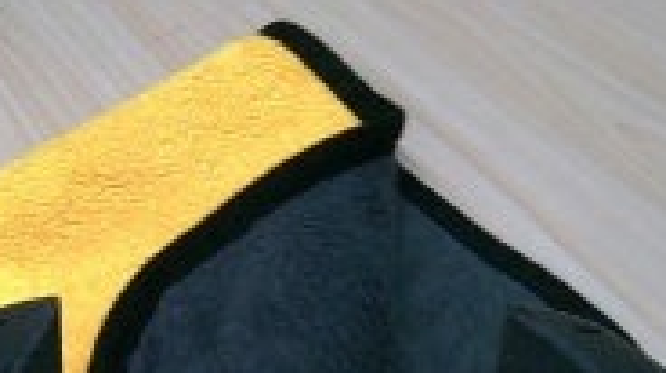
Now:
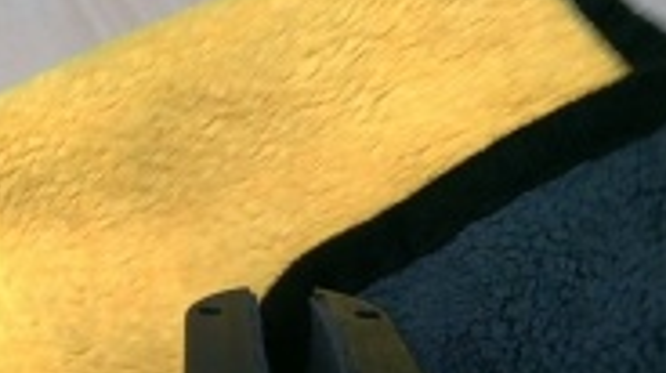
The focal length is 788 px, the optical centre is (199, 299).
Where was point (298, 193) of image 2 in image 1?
[161, 229]
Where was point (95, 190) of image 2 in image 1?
[32, 239]
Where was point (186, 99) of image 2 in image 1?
[86, 178]
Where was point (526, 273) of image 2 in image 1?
[290, 258]
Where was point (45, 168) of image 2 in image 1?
out of view
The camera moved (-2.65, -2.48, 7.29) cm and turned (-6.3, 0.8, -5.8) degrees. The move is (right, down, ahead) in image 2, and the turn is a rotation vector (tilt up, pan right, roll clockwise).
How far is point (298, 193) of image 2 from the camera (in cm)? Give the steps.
Same point in image 1: (161, 229)
Lens distortion: small
With the camera's turn undone = (161, 229) rotated by (6.3, -0.8, 5.8) degrees = (161, 136)
Disparity in x = 161 - 298 = -137 px
Pixels from centre = 161 - 199 = -38 px
Depth = (focal length * move right - pixels from centre * move ahead) / disparity = (788 * (-2.65) - (-38) * 7.29) / (-137) = (-2088.2 - (-277.02)) / (-137) = -1811.18 / (-137) = 13.2 cm
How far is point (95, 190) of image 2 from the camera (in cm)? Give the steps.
Same point in image 1: (32, 239)
Lens distortion: small
With the camera's turn undone = (32, 239) rotated by (6.3, -0.8, 5.8) degrees = (29, 133)
Disparity in x = 29 - 95 = -66 px
Pixels from centre = 29 - 199 = -170 px
Depth = (focal length * move right - pixels from centre * move ahead) / disparity = (788 * (-2.65) - (-170) * 7.29) / (-66) = (-2088.2 - (-1239.3)) / (-66) = -848.9 / (-66) = 12.9 cm
